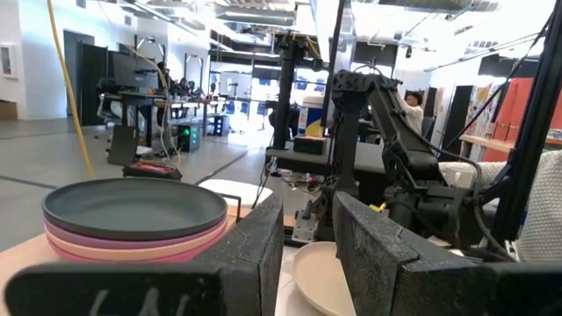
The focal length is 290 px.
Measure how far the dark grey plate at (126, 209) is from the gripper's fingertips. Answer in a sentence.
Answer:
The distance from the fingertips to the dark grey plate at (126, 209) is 32.5 cm.
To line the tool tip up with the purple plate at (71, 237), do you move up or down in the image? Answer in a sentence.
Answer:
In the camera picture, the jaws need to travel toward the purple plate at (71, 237) by going down.
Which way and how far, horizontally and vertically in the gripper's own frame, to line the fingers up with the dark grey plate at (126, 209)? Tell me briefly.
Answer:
Move 20.9 cm to the left and 12.4 cm down.
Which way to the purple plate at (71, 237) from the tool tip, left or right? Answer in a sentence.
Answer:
To center on the purple plate at (71, 237), the arm must translate left.
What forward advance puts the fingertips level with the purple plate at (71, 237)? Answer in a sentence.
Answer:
The forward offset of the purple plate at (71, 237) from the gripper's fingertips along the tool axis is 12.3 cm.
